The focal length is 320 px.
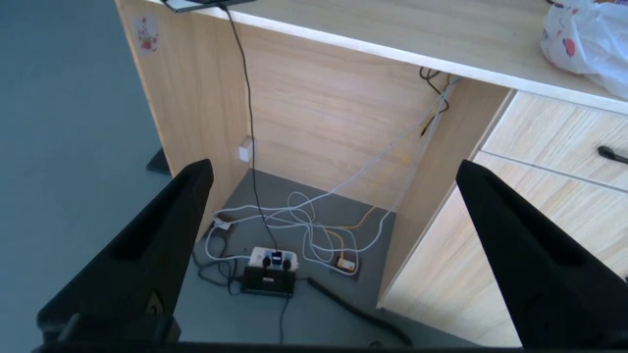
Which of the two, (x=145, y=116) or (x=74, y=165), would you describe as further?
(x=145, y=116)

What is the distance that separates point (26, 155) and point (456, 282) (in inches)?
76.27

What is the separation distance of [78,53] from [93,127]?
0.79 metres

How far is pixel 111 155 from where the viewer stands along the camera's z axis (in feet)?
5.21

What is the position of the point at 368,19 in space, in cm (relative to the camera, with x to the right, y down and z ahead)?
(10.0, -30.2, 60.9)

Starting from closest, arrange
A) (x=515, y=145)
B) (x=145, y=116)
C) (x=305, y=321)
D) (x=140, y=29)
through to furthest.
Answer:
(x=515, y=145), (x=140, y=29), (x=305, y=321), (x=145, y=116)

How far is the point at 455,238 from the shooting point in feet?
2.63

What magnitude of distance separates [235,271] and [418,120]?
0.87m

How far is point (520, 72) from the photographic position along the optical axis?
521mm

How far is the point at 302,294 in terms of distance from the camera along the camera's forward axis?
1212mm

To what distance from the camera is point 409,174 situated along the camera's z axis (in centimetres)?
129.4

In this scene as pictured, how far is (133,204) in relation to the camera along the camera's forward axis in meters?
1.42

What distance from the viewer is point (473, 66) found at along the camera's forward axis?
20.30 inches

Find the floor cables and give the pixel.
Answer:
(314, 230)

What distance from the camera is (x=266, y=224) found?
138.7cm

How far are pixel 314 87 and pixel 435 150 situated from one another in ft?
1.53

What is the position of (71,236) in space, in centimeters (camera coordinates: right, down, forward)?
(-97.0, 22.4, 129.1)

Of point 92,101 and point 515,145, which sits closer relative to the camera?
point 515,145
